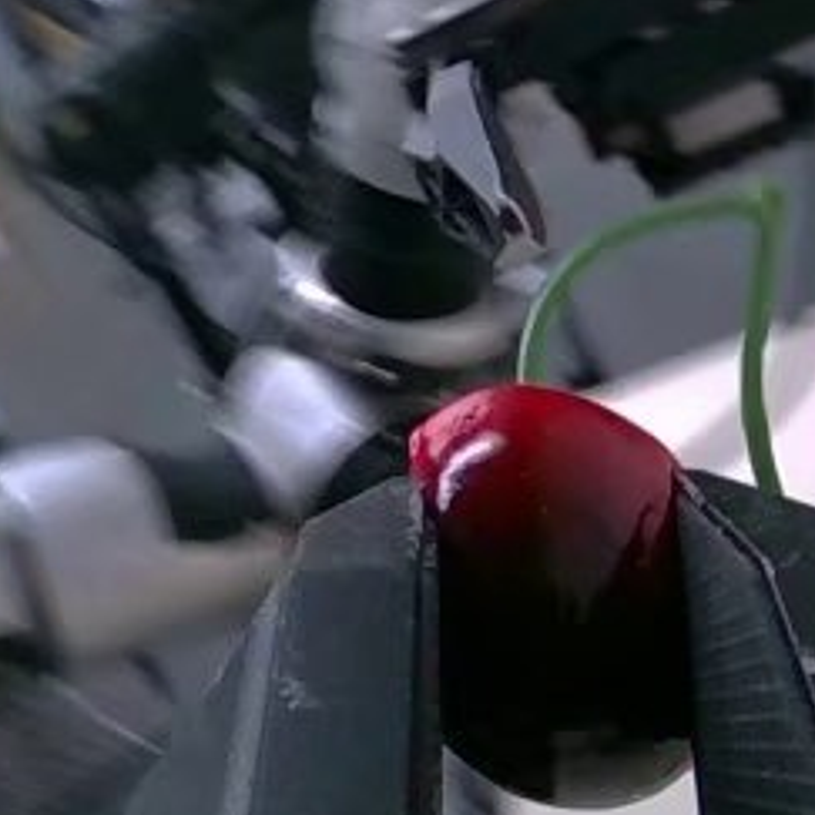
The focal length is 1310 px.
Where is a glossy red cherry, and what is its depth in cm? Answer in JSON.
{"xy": [548, 491], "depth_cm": 9.2}
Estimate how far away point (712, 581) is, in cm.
8.6
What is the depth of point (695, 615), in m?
0.089
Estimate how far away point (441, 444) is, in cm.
9.7
